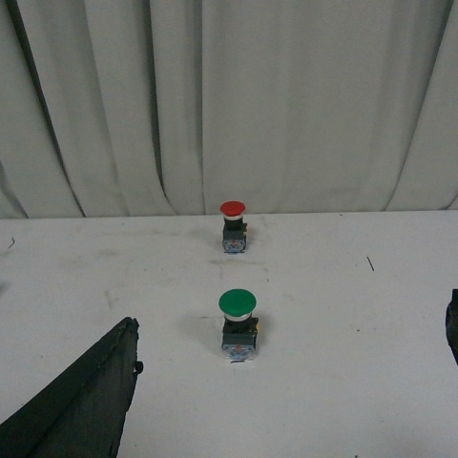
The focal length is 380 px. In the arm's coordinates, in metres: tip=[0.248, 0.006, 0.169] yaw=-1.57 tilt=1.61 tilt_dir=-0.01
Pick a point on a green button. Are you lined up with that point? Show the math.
Green button: pixel (237, 302)
Where the gripper would land if lowered vertically: below the image
Error right in the image: about -0.022 m
Error up in the image: about 0.226 m
Image right, in the arm's axes = (cos(yaw), sin(yaw)) = (cos(-1.57), sin(-1.57)) = (0.001, -1.000)
Image up, in the arm's axes = (-sin(yaw), cos(yaw)) = (1.000, 0.001)
Move = error right * image right + error up * image up = -0.022 * (0.001, -1.000) + 0.226 * (1.000, 0.001) = (0.226, 0.022) m
New position = tip + move = (0.248, 0.006) + (0.226, 0.022) = (0.474, 0.028) m
Length of the move = sqrt(0.226^2 + 0.022^2) = 0.227 m
Lined up (within 0.02 m)? 0.227 >= 0.02, so no
